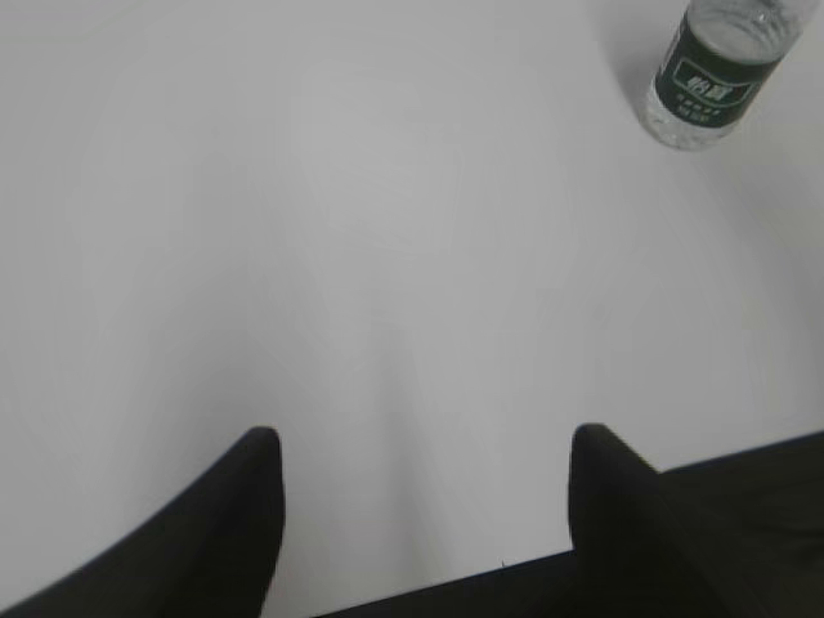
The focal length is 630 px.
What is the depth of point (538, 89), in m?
0.438
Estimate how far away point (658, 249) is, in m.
0.382
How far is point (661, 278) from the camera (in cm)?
37.4
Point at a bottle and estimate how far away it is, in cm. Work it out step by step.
Position in the image: (711, 71)
Edges: (676, 28), (762, 86)
Span in pixels = √((762 − 676)² + (86 − 28)²) = 104 px
True span ≈ 5.7 cm
Distance = focal length × true span / span in pixels = 630 × 5.7 / 104 = 34.5 cm
